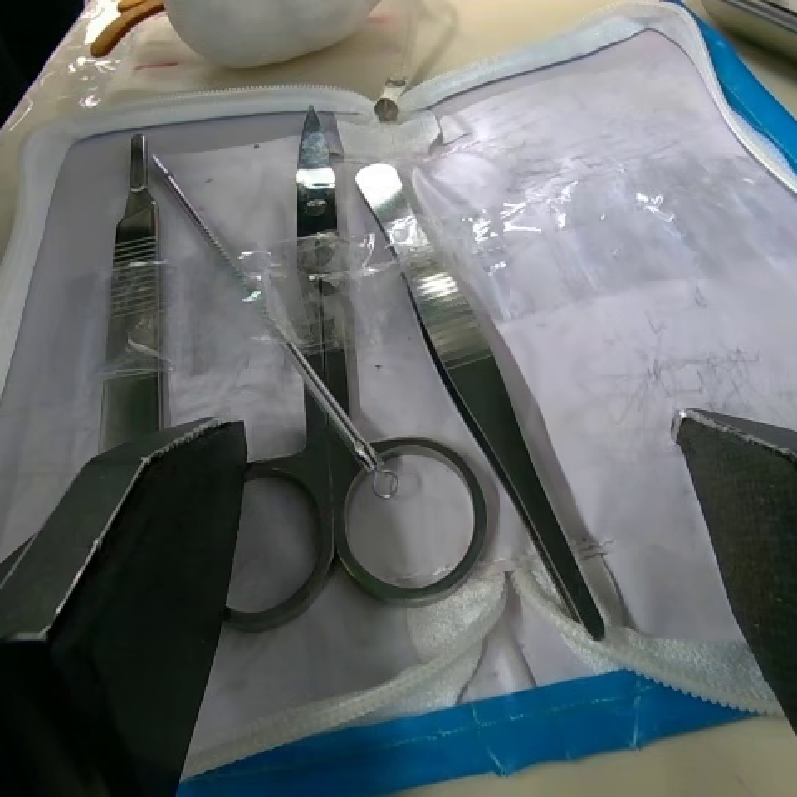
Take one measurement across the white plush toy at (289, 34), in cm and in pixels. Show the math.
True span ≈ 5.3 cm
Edges: (178, 34), (352, 34)
Apparent span = 352 − 178 = 174 px
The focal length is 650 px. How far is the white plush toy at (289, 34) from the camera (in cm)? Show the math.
Depth = focal length × true span / apparent span = 650 × 5.3 / 174 = 19.8 cm
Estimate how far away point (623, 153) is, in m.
0.16
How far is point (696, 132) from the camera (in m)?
0.16
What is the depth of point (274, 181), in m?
0.16
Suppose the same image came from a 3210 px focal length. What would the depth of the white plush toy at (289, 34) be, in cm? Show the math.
Depth = focal length × true span / apparent span = 3210 × 5.3 / 174 = 97.8 cm
